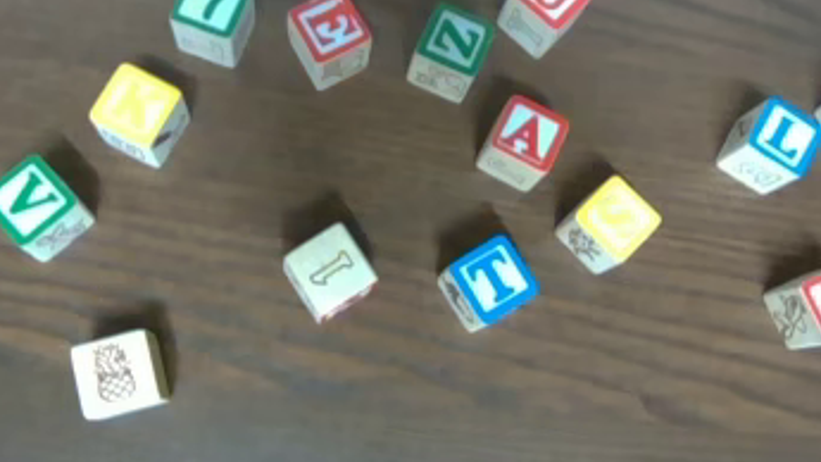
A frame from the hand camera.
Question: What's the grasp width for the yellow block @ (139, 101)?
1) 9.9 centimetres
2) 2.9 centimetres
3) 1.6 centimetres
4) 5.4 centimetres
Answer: 2

